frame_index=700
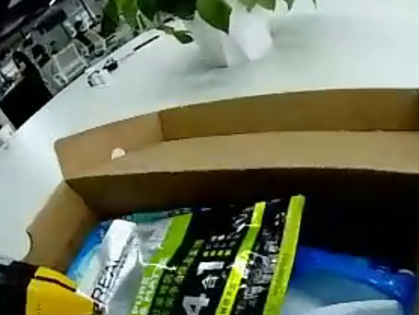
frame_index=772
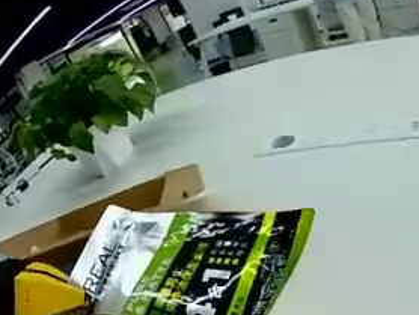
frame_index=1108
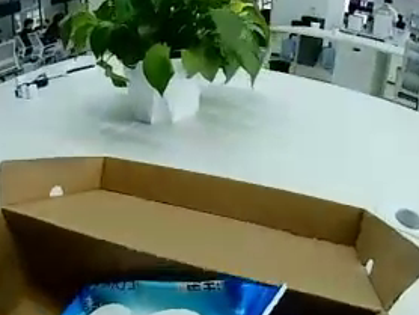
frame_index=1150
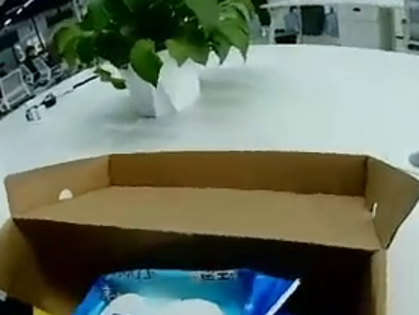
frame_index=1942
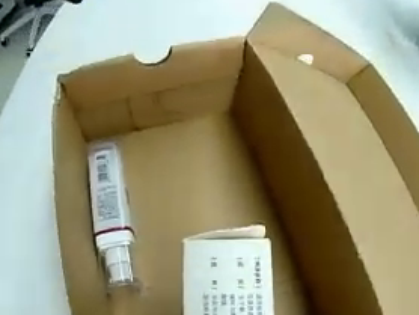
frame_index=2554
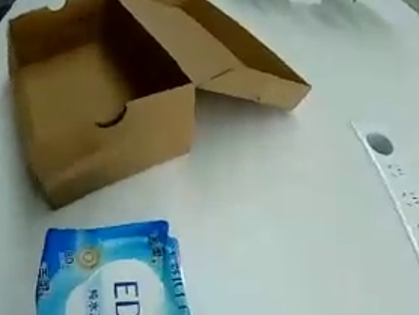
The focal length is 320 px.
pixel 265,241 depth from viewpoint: 27.7 cm
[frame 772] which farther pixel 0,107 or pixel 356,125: pixel 0,107
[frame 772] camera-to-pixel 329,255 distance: 27.8 cm
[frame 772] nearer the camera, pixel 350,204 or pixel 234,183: pixel 350,204
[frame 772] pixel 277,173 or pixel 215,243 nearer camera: pixel 215,243
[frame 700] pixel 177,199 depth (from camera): 21.6 cm
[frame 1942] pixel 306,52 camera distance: 28.1 cm
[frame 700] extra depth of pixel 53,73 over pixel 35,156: 425.7 cm
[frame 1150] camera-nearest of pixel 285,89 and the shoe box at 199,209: the shoe box at 199,209
